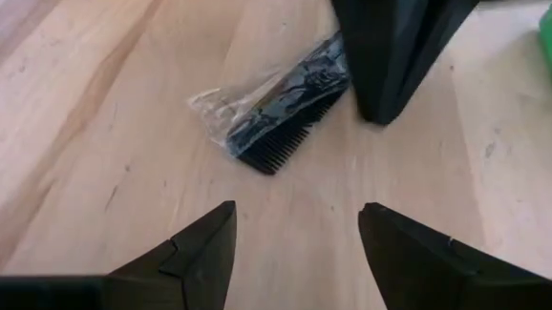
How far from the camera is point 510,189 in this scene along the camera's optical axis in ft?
0.536

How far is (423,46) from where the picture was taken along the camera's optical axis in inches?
4.49

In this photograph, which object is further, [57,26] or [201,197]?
[57,26]

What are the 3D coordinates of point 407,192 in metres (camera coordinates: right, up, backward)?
(0.062, -0.018, -0.147)

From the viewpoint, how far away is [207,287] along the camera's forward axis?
7.2 centimetres

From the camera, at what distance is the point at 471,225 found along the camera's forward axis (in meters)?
0.146

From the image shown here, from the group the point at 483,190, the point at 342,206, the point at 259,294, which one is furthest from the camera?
the point at 483,190

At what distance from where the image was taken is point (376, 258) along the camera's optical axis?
0.093 m

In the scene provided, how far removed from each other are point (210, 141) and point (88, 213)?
55 mm

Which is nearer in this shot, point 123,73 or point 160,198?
point 160,198

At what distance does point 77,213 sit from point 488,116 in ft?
0.722

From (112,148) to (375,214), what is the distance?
105 mm

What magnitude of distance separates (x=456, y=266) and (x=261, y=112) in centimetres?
10.9

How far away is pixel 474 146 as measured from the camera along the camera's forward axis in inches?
6.83

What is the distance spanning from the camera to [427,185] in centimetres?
15.2

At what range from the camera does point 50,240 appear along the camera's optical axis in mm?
104

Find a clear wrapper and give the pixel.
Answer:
(230, 113)

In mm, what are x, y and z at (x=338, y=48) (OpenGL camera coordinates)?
(36, 62, -182)
